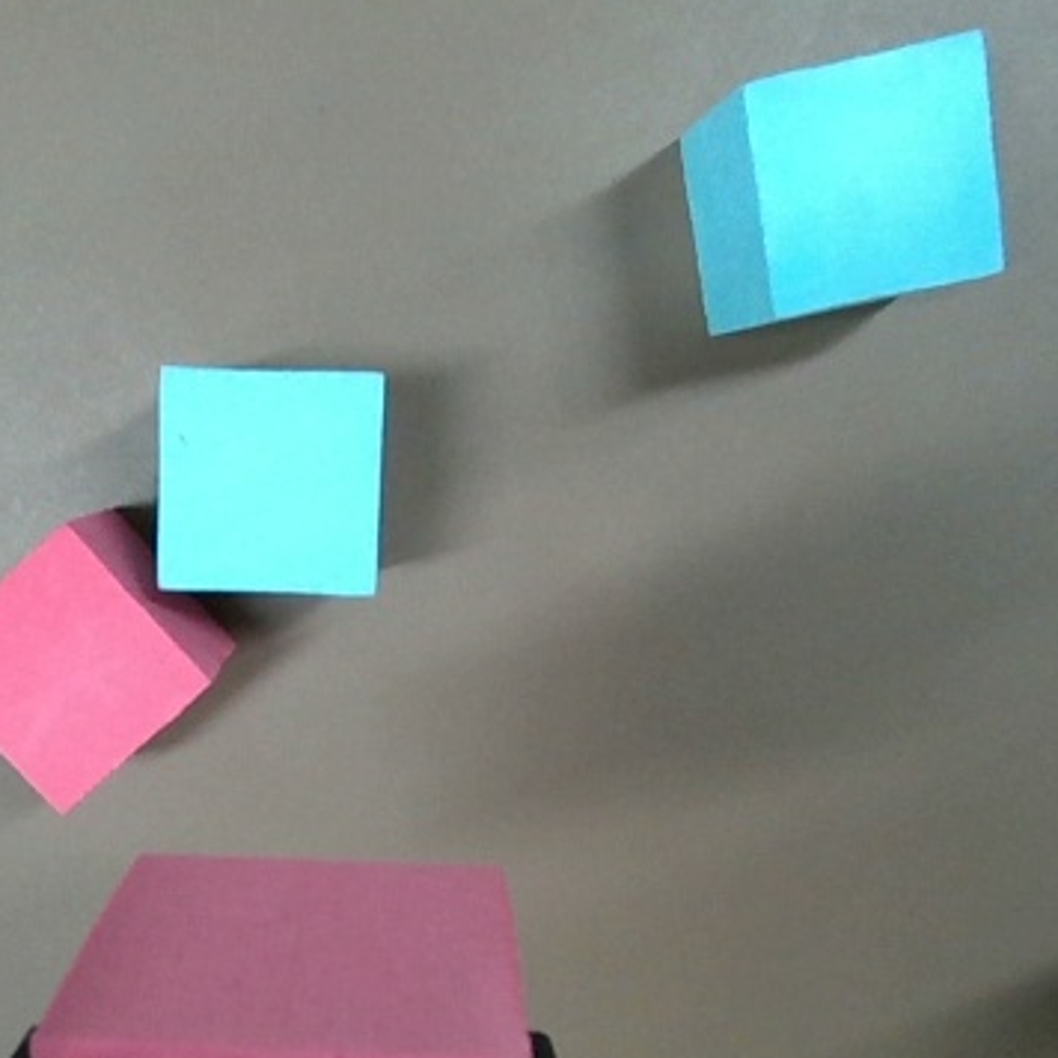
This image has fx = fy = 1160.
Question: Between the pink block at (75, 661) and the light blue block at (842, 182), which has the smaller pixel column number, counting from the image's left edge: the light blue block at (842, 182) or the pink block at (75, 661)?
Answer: the pink block

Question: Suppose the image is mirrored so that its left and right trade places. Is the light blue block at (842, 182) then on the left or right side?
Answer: left

